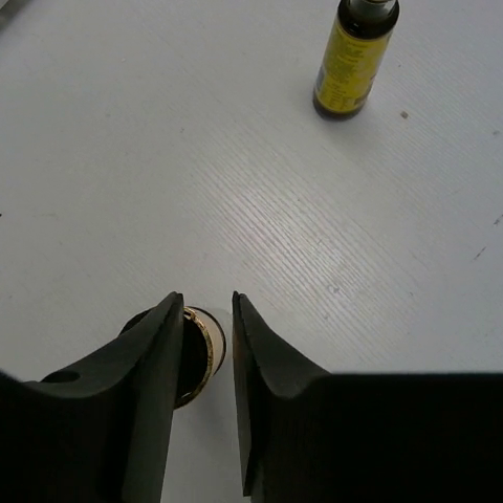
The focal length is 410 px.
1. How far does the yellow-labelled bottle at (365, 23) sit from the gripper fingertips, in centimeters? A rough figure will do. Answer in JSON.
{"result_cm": 20}
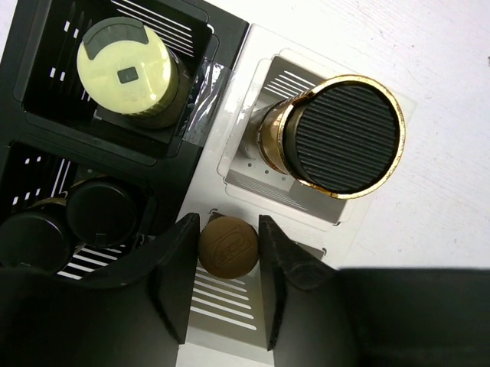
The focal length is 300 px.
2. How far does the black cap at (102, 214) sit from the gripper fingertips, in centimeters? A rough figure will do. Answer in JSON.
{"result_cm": 7}
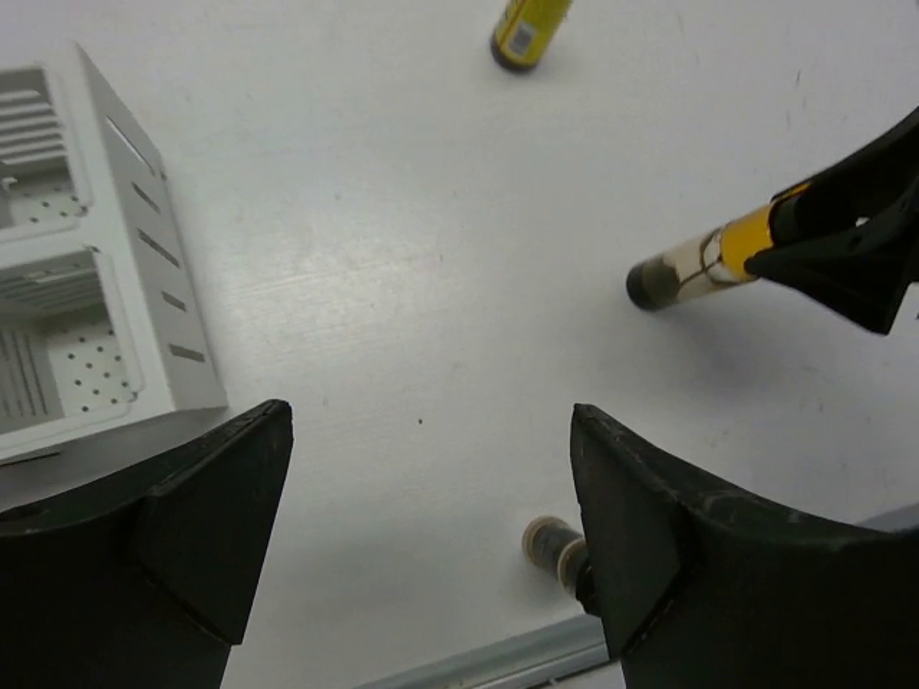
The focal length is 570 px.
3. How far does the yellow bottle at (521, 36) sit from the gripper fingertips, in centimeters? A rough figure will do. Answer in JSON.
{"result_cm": 37}
